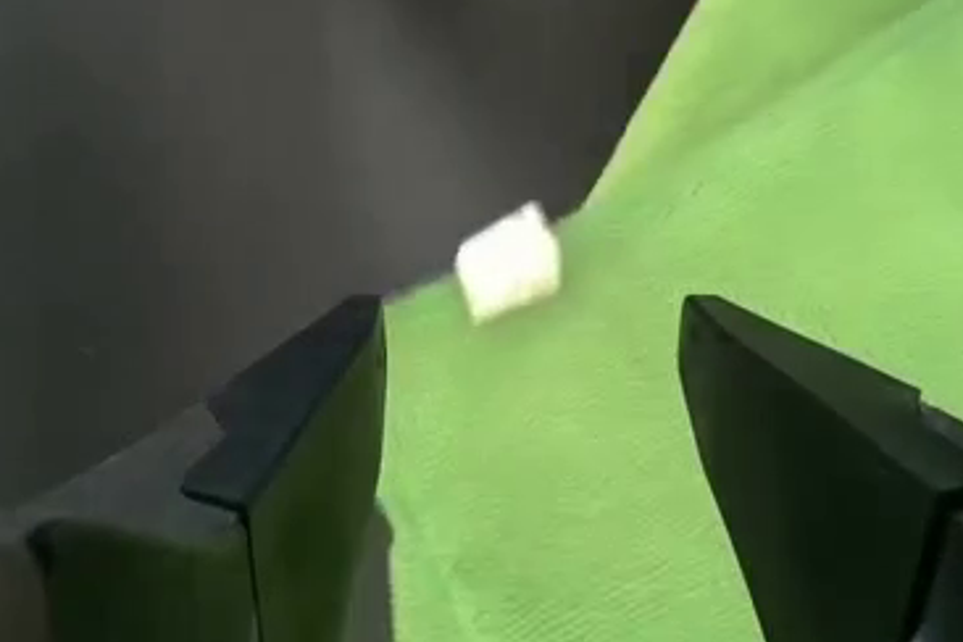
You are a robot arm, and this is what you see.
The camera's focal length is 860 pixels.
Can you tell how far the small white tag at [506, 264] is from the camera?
21.4cm.
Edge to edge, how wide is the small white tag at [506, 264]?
2.7cm.
